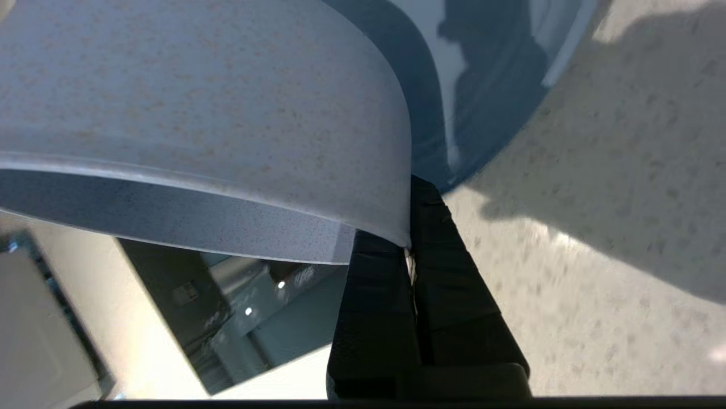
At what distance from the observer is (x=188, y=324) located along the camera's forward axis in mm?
402

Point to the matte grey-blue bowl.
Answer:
(198, 113)

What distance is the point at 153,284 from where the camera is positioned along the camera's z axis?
1.378ft

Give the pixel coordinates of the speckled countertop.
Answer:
(595, 238)

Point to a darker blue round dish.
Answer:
[447, 113]
